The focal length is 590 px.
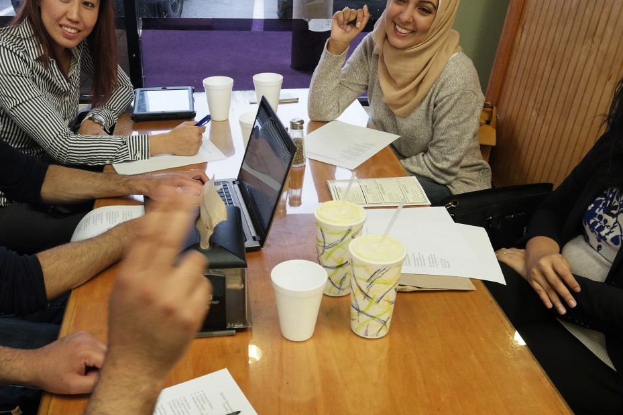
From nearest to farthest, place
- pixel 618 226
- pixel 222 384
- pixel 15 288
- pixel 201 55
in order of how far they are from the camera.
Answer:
pixel 222 384 < pixel 15 288 < pixel 618 226 < pixel 201 55

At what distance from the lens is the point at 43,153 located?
215cm

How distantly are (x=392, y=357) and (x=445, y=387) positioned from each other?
4.2 inches

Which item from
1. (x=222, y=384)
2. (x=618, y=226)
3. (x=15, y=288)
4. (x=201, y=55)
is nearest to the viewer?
(x=222, y=384)

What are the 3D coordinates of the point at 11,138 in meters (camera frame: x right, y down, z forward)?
(-1.07, -0.25, 2.06)

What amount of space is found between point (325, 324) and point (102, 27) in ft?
5.67

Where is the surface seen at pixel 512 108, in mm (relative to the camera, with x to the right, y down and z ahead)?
(967, -474, 3008)

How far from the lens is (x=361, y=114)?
7.91 ft

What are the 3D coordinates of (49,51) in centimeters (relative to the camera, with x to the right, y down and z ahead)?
(-94, -56, 209)

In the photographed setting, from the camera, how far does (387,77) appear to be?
2352 millimetres

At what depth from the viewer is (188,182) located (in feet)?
5.14

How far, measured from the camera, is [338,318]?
116 cm

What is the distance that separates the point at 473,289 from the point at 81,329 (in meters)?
0.81

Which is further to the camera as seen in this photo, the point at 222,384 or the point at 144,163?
the point at 144,163

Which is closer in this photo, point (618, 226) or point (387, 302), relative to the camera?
point (387, 302)

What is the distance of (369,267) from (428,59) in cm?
143

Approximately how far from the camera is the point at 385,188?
1.69m

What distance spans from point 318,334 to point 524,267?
826mm

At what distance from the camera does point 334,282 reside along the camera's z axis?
1215 millimetres

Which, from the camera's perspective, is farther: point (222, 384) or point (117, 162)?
point (117, 162)

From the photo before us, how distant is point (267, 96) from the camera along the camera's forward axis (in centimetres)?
217

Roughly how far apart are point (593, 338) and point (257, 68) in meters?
3.08

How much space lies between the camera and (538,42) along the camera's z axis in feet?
9.14
